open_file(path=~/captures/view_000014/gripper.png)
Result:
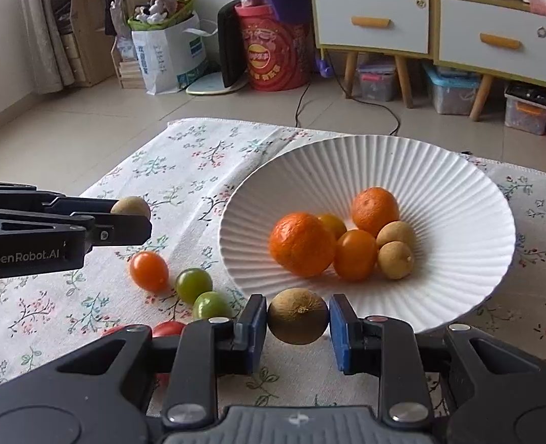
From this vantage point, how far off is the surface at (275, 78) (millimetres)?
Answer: 1350 millimeters
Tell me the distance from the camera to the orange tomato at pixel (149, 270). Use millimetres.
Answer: 277 millimeters
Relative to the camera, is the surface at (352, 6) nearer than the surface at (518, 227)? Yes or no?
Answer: No
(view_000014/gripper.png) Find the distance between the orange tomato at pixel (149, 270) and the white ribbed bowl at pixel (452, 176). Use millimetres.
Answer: 253 millimeters
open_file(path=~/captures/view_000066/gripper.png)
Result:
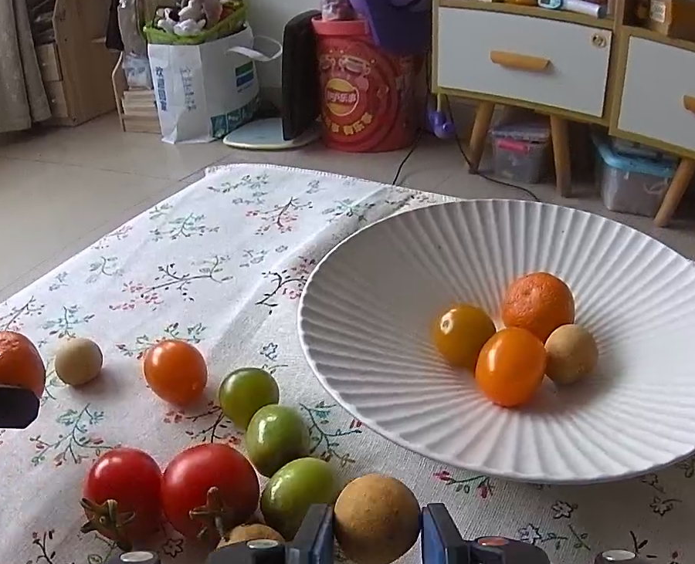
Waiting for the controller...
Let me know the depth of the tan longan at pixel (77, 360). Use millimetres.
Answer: 284 millimeters
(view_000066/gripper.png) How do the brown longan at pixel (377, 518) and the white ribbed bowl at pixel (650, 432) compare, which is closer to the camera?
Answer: The brown longan
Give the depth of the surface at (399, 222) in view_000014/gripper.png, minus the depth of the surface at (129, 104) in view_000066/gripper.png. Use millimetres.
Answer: -1499 millimeters
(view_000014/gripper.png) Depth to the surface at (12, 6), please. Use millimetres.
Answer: 1555 millimeters
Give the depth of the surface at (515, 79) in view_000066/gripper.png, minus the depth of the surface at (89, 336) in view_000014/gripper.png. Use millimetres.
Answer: 836 millimeters
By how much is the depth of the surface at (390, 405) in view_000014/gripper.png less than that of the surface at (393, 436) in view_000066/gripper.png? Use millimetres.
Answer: 132 millimeters
